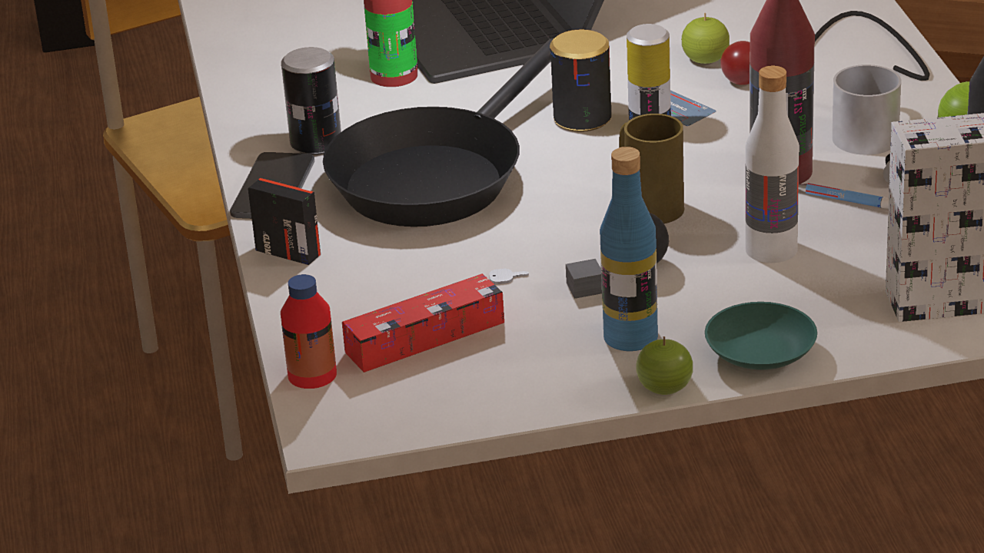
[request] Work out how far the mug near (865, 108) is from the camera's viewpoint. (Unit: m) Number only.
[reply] 3.02
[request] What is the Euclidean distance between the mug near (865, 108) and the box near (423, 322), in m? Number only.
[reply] 0.66
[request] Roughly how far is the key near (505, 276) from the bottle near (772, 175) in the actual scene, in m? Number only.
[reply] 0.33
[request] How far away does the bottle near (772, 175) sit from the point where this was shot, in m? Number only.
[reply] 2.79
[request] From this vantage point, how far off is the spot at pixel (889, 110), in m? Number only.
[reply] 3.03
